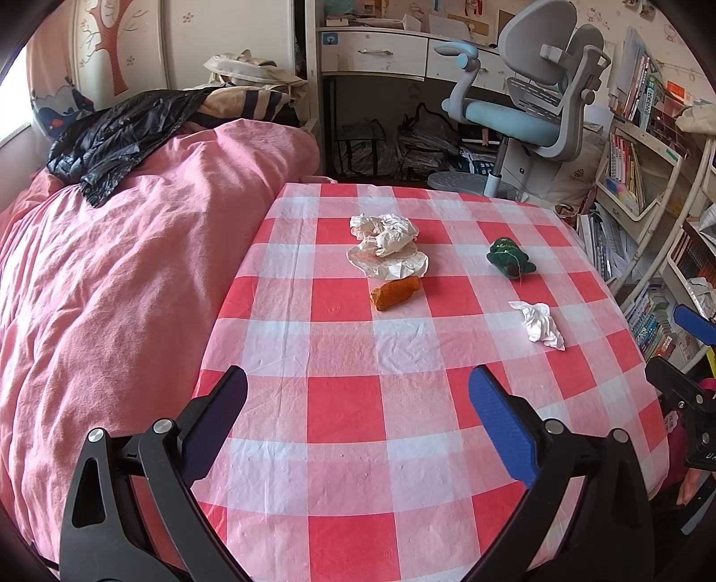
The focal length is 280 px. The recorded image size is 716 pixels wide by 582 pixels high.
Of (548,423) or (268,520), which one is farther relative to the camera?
(268,520)

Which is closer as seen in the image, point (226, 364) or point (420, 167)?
point (226, 364)

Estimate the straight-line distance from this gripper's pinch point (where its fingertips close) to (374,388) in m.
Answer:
0.087

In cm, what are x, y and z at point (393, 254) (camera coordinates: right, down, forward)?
(4.0, -4.0, 29.8)

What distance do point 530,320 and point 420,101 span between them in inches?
61.24

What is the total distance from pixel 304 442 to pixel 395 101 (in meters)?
1.664

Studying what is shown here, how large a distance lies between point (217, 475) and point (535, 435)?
0.196m

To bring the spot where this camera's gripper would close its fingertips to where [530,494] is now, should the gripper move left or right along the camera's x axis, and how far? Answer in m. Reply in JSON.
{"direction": "right", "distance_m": 0.040}

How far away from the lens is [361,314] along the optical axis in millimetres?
255

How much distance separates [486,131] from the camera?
1.235 metres

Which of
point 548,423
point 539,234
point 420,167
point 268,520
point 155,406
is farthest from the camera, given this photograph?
point 420,167

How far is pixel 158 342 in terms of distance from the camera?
193 mm

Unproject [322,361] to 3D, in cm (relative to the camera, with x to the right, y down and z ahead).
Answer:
(-2.8, 5.7, 22.0)

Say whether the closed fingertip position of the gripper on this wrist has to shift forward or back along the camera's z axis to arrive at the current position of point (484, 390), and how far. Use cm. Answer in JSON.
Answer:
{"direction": "back", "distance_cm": 3.3}

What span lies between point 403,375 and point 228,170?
0.395 meters

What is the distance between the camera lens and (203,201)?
30.5 centimetres

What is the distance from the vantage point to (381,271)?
0.861 ft

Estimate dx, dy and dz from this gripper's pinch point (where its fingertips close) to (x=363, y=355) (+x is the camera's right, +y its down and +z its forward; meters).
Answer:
(0.006, 0.018, 0.095)

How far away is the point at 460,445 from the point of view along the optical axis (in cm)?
17.2

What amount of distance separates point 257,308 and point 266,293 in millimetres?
20

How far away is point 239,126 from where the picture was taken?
0.461 m

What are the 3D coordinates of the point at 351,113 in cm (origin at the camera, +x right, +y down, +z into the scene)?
(-2.8, -103.4, 137.3)

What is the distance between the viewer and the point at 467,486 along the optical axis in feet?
0.489

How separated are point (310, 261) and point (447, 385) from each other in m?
0.191

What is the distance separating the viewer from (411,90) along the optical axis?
124.5cm

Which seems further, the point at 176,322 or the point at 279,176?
the point at 279,176

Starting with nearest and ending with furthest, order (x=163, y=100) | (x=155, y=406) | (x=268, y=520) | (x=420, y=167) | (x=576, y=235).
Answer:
(x=268, y=520)
(x=155, y=406)
(x=576, y=235)
(x=163, y=100)
(x=420, y=167)
